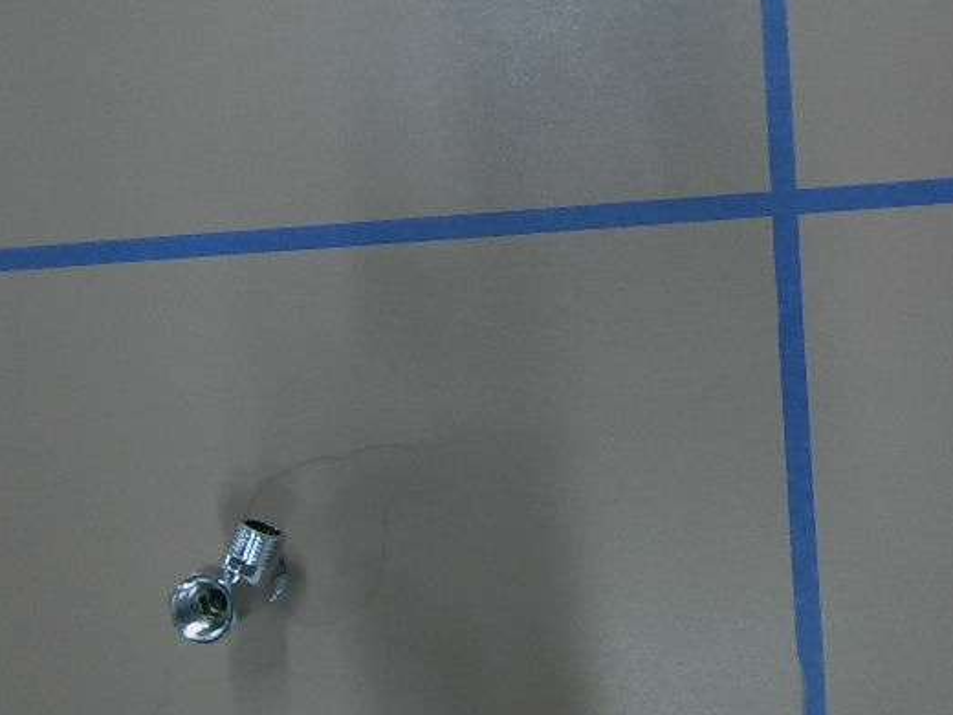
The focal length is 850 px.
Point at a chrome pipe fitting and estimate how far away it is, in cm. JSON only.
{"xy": [211, 600], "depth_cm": 31.8}
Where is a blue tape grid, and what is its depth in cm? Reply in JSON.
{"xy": [781, 206], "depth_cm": 34.2}
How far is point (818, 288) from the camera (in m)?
0.340
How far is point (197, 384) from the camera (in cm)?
36.6
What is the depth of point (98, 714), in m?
0.367
